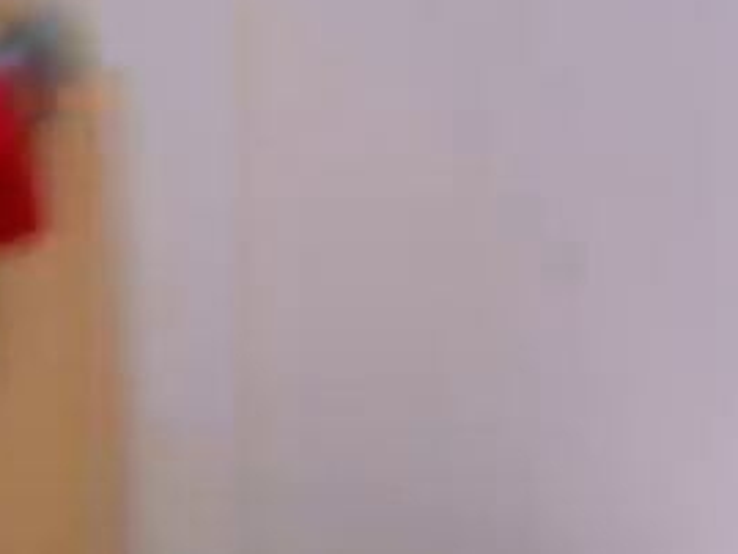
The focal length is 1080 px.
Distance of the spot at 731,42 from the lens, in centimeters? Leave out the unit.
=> 26.3
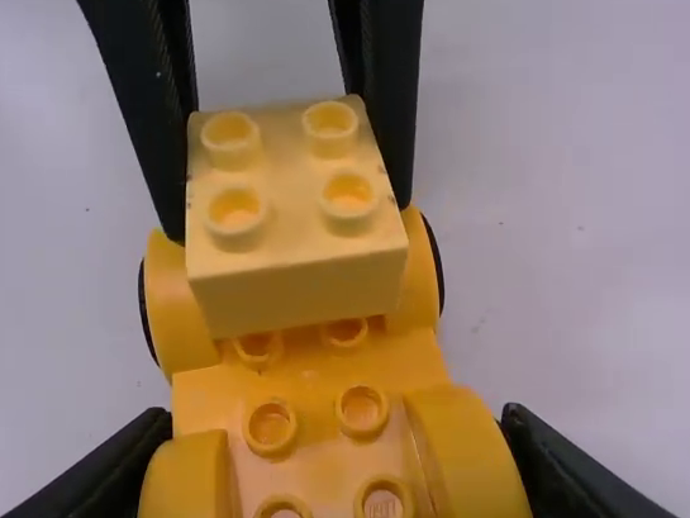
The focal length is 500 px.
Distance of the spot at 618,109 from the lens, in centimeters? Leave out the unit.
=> 16.5
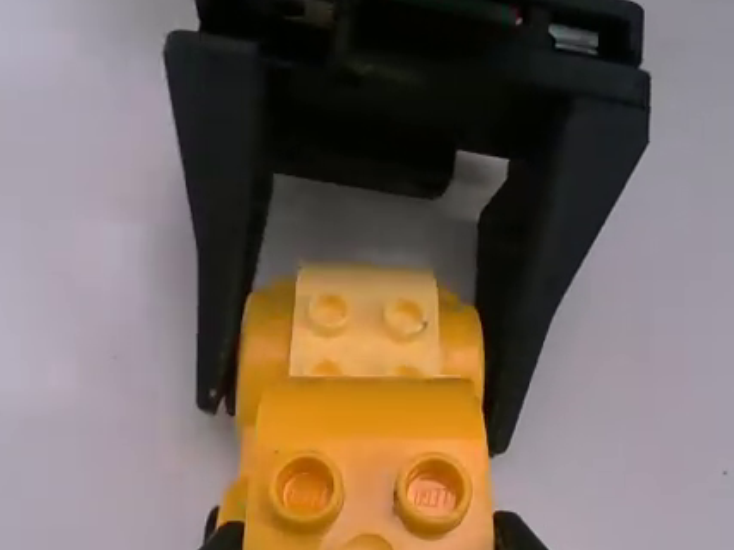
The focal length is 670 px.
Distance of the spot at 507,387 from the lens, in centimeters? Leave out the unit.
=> 14.7
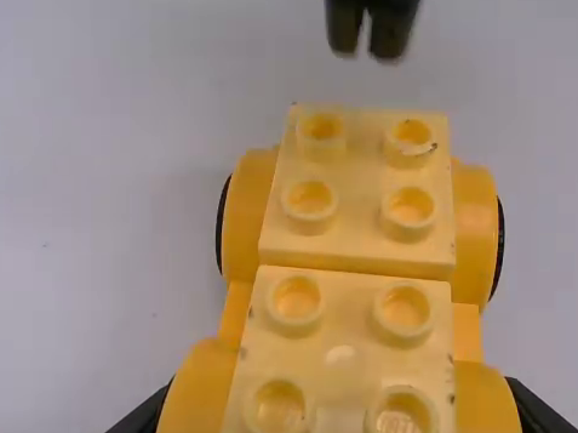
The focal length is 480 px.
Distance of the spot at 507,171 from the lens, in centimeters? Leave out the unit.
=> 14.0
